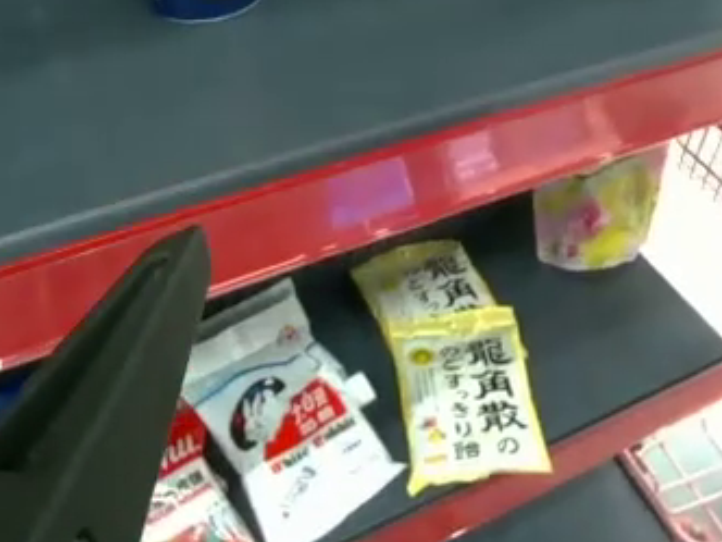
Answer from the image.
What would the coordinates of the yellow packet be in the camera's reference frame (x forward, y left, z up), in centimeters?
(67.1, -3.1, -13.2)
